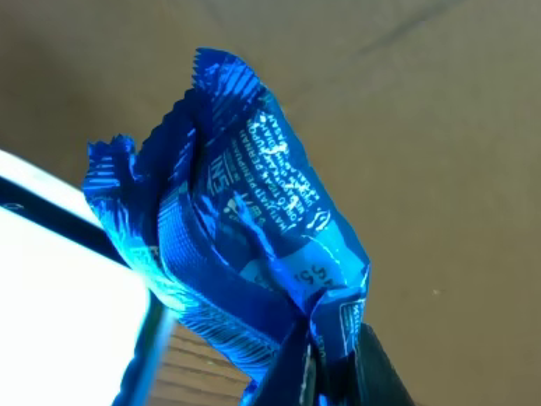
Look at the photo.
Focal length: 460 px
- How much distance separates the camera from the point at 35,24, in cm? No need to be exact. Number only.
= 16
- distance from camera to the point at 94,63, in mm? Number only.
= 172
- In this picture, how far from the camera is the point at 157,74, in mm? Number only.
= 176
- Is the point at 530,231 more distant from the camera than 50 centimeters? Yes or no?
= no
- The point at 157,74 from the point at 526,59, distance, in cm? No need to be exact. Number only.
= 15
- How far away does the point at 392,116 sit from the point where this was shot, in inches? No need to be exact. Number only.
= 8
